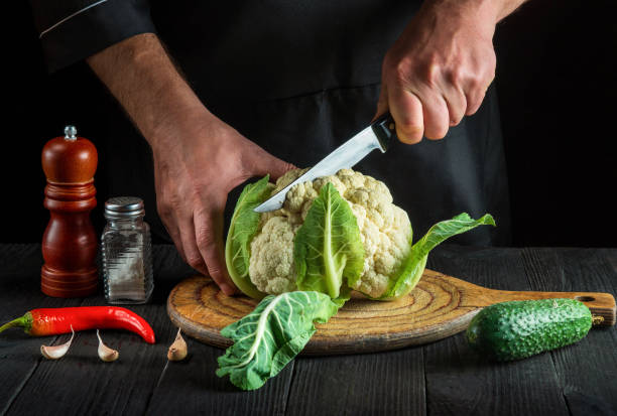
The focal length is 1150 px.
Seen from the camera, which is farther off, the cucumber near x=527, y=327 or the wooden pepper mill near x=69, y=217?
Answer: The wooden pepper mill
The salt shaker metal cap near x=124, y=208 is how far from the camera?
Answer: Roughly 1.131 meters
Would pixel x=114, y=71 be more than 0.67 meters from the camera in this shot? Write 1 for yes and 0 for no.
Answer: 1
